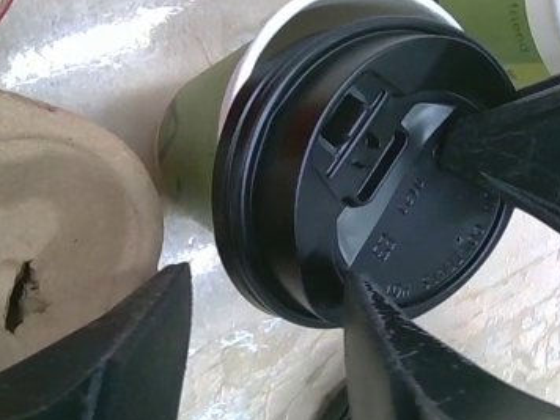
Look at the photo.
From where the camera sits, does point (173,165) lie nearer than point (556,387)? Yes
Work out how far point (81,324) is from point (139,143). [cm] The straight-line distance between point (81,324) and point (139,143) is 9.0 centimetres.
Give me the direct distance from point (556,387) to point (173,165). [cm] The actual distance between point (556,387) and point (173,165) is close to 28.8 centimetres.
What distance is point (232,32) from the camera at, in cm? From the lens, point (232,32) is about 25.3 centimetres away.
Find the distance between point (81,324) and the camera. [cm] The scene depth at point (81,324) is 17.0 centimetres.
What's the depth to point (82,258), in cm? The z-distance from the camera to point (82,258) is 17.8 centimetres.
